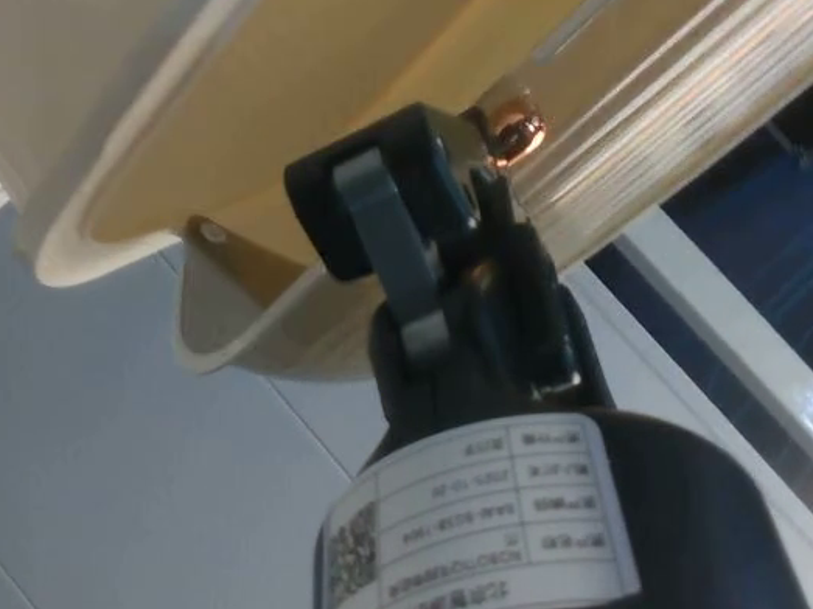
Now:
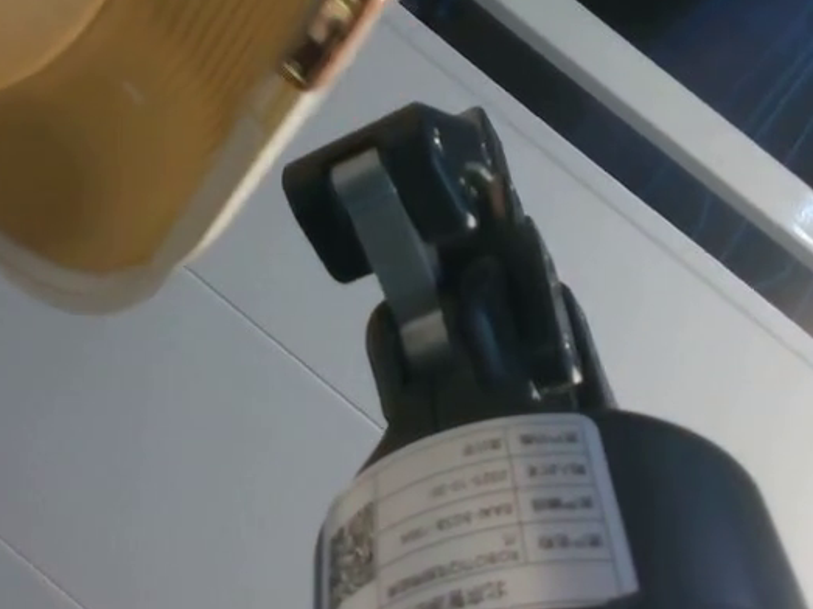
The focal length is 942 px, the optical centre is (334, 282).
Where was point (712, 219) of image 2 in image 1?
[721, 393]
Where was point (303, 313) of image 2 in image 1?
[349, 417]
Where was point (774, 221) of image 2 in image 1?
[783, 405]
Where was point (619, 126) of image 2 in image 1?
[646, 290]
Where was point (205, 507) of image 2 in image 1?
[223, 592]
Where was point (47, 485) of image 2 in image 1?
[75, 544]
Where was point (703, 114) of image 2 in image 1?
[727, 293]
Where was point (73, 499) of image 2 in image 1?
[97, 562]
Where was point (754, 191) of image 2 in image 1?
[767, 374]
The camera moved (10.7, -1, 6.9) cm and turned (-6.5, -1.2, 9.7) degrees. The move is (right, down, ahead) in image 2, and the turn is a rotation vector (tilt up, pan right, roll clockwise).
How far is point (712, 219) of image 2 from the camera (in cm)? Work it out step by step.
In image 1: (721, 393)
Lens distortion: small
Corrected for the turn = (721, 393) rotated by (6.5, 1.2, -9.7) degrees = (747, 218)
Parallax in x = 747 − 712 = 35 px
Pixels from centre = 747 − 334 = 413 px
Depth = (focal length × move right − pixels from centre × move ahead) ÷ parallax = (942 × 10.7 − 413 × 6.9) ÷ 35 = (10079.4 − 2849.7) ÷ 35 = 7229.7 ÷ 35 = 206.6 cm
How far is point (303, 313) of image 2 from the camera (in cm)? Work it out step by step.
In image 1: (349, 417)
Lens distortion: small
Corrected for the turn = (349, 417) rotated by (6.5, 1.2, -9.7) degrees = (382, 304)
Parallax in x = 382 − 303 = 79 px
Pixels from centre = 382 − 334 = 48 px
Depth = (focal length × move right − pixels from centre × move ahead) ÷ parallax = (942 × 10.7 − 48 × 6.9) ÷ 79 = (10079.4 − 331.2) ÷ 79 = 9748.2 ÷ 79 = 123.4 cm
